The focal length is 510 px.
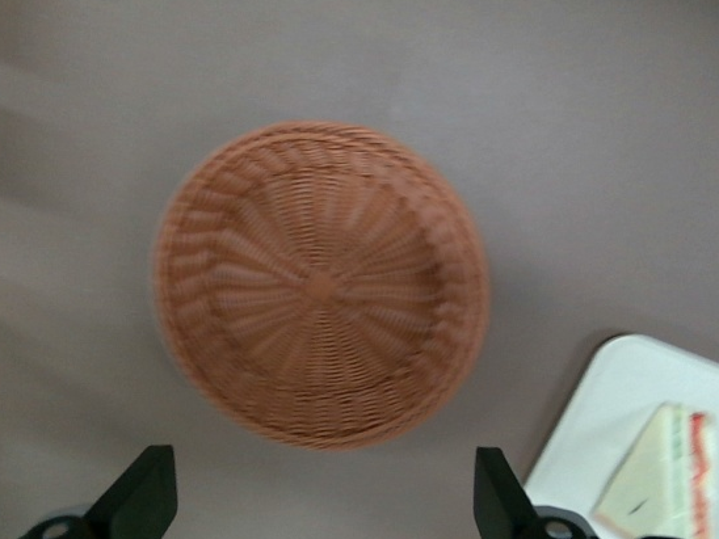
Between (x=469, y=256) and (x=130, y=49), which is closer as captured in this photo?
(x=469, y=256)

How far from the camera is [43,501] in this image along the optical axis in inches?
23.04

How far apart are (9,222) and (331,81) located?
355 millimetres

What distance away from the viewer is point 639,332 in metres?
0.469

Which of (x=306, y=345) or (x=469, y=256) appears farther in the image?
(x=306, y=345)

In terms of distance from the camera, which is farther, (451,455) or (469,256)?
(451,455)

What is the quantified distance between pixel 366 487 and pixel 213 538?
194 millimetres

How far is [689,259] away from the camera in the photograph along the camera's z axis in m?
0.452

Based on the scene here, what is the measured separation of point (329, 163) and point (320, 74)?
0.080 meters

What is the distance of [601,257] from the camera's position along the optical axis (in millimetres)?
460

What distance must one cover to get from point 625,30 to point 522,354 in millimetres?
293

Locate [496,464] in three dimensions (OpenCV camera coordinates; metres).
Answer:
(0.036, 0.051, 0.130)

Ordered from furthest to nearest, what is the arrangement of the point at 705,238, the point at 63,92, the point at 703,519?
1. the point at 63,92
2. the point at 705,238
3. the point at 703,519

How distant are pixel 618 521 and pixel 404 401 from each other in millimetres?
250

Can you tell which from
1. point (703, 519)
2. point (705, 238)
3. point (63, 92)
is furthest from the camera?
point (63, 92)

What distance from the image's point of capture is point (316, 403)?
494 millimetres

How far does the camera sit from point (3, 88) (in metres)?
0.491

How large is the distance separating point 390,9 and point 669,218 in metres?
0.304

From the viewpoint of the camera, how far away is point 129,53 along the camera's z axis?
47.1cm

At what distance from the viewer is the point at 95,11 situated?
0.468m

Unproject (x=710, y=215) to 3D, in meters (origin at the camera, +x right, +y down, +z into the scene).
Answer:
(0.309, -0.047, 0.442)

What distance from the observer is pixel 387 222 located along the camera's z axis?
0.461m

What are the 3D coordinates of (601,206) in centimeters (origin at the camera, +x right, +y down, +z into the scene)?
(21.6, -5.6, 45.1)
